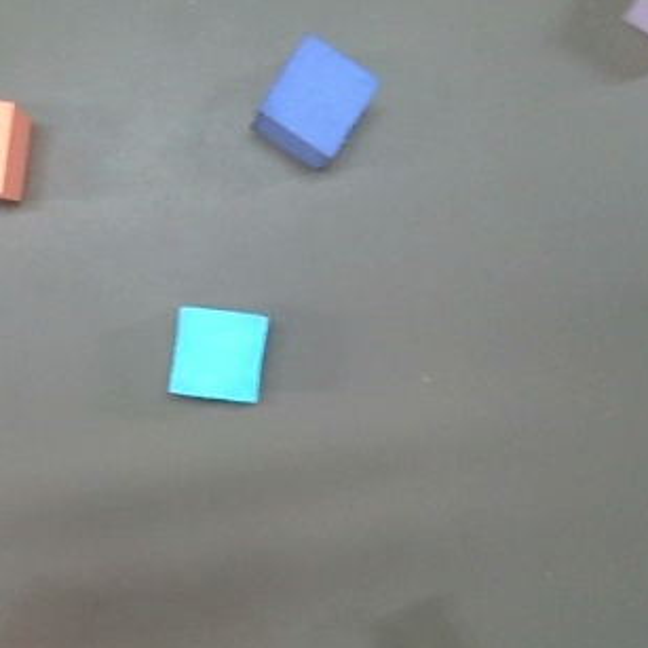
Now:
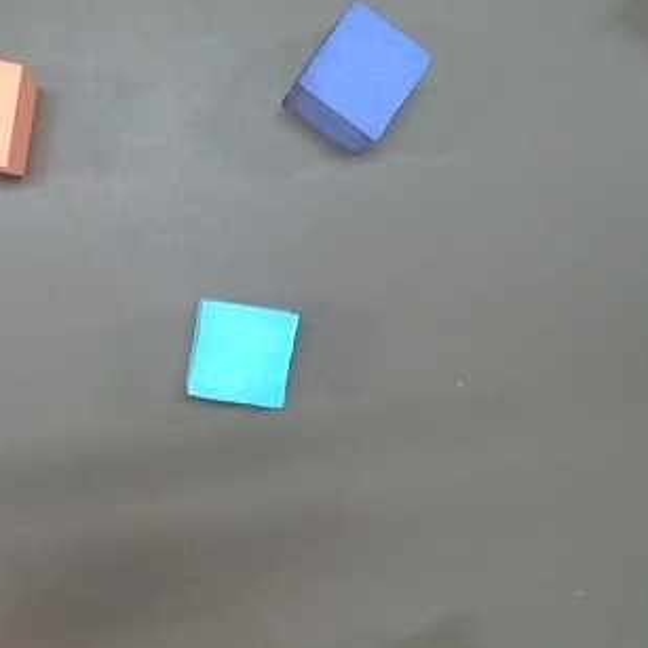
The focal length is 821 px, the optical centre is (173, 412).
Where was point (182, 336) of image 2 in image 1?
[167, 341]
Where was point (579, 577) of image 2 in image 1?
[548, 558]
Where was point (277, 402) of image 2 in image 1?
[251, 397]
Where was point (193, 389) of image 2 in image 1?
[175, 387]
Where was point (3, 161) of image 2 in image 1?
[0, 189]
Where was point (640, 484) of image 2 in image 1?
[602, 468]
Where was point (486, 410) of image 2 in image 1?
[452, 402]
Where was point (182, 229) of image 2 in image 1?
[164, 244]
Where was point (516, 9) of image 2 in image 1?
[461, 34]
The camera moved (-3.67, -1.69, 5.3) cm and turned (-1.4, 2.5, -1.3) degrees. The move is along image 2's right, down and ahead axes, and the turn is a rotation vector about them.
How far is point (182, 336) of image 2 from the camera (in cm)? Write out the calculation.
Match in image 1: (167, 341)
Lens distortion: small
With the camera's turn undone = (167, 341) rotated by (1.4, -2.5, 1.3) degrees = (133, 320)
Disparity in x = 133 − 182 = -49 px
Pixels from centre = 133 − 173 = -40 px
Depth = (focal length × move right − pixels from centre × move ahead) ÷ disparity = (821 × (-3.67) − (-40) × 5.3) ÷ (-49) = (-3013.07 − (-212)) ÷ (-49) = -2801.07 ÷ (-49) = 57.2 cm
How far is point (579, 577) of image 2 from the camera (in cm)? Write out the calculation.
Match in image 1: (548, 558)
Lens distortion: small
With the camera's turn undone = (548, 558) rotated by (1.4, -2.5, 1.3) degrees = (501, 543)
Disparity in x = 501 − 579 = -78 px
Pixels from centre = 501 − 173 = 328 px
Depth = (focal length × move right − pixels from centre × move ahead) ÷ disparity = (821 × (-3.67) − 328 × 5.3) ÷ (-78) = (-3013.07 − 1738.4) ÷ (-78) = -4751.47 ÷ (-78) = 60.9 cm
